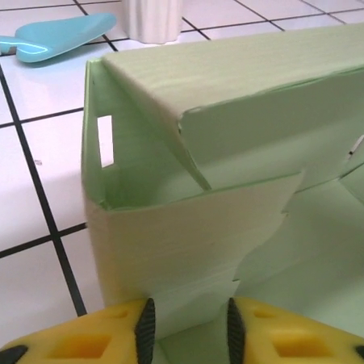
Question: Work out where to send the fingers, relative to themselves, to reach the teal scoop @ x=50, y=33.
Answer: left 4.9 inches, up 3.0 inches, forward 9.8 inches

